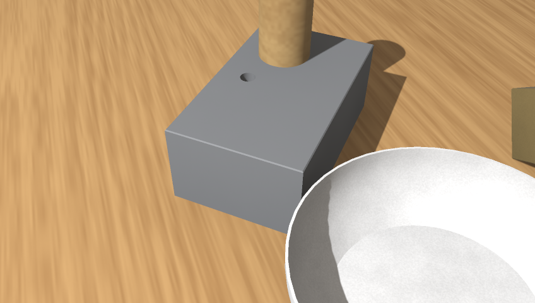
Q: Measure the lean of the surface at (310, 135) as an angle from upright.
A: approximately 90 degrees
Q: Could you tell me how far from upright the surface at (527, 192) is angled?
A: approximately 7 degrees
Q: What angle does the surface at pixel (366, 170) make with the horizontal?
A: approximately 81 degrees
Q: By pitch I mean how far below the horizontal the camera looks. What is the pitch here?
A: approximately 42 degrees
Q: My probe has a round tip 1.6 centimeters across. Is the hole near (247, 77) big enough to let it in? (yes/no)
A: no
